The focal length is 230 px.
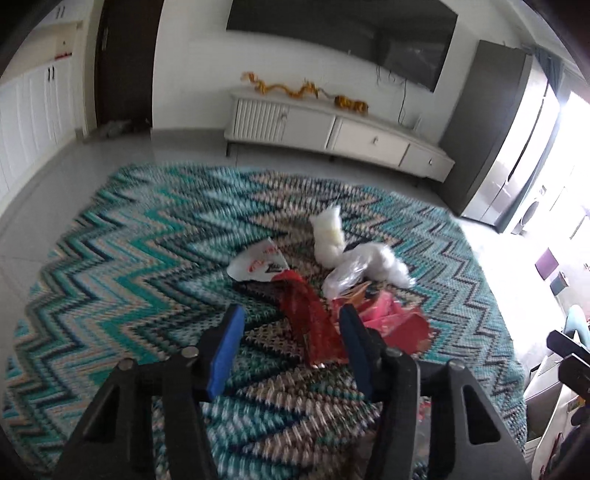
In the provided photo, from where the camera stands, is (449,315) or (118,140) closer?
(449,315)

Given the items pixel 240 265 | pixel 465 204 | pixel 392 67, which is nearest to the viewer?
pixel 240 265

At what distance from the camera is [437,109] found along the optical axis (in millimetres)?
1413

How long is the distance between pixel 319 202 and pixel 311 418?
0.769 feet

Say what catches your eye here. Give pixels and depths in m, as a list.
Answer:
- zigzag rug [129, 259]: 0.168 m
- dark red wrapper [313, 321]: 0.136 m

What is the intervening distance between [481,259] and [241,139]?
6.118 ft

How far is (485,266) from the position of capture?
1207 mm

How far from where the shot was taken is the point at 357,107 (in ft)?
4.254

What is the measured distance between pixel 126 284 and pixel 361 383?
185 mm

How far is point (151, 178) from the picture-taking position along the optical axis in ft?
0.814

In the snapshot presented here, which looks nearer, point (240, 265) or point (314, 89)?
point (240, 265)

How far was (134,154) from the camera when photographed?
45.45 inches

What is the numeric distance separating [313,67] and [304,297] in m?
1.601

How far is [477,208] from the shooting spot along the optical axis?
1517 millimetres

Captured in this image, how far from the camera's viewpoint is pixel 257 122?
1.167 meters

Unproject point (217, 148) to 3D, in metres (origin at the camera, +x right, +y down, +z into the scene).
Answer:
(-0.497, -0.660, 1.334)

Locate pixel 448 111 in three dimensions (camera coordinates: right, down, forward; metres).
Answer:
(1.437, -1.262, 1.412)

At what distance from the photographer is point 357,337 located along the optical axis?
3.29 inches
